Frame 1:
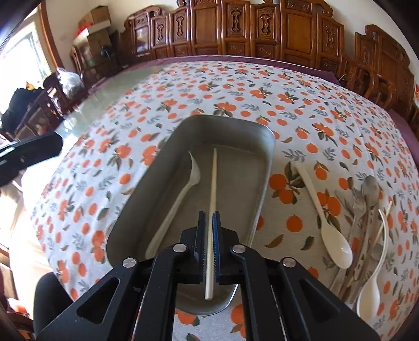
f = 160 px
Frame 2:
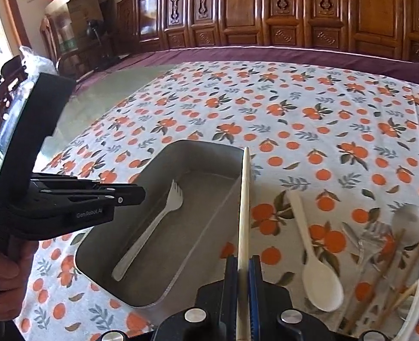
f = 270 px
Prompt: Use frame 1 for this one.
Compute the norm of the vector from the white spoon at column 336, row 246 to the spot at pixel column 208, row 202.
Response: 0.173 m.

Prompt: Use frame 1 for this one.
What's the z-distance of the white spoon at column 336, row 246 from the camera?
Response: 0.135 m.

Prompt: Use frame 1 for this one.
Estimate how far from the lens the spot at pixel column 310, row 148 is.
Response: 0.223 m.

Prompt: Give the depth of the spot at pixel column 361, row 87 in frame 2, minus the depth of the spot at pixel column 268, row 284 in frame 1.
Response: 0.442 m.

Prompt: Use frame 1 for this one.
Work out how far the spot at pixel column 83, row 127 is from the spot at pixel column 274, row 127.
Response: 0.524 m.

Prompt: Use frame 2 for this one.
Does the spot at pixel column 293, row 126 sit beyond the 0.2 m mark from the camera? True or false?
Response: True.

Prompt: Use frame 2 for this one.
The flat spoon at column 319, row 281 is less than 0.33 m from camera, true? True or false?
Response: True.

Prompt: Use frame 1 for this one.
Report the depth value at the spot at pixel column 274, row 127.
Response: 0.258 m.

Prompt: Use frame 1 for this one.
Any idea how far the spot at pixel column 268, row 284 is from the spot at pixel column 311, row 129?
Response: 0.290 m.

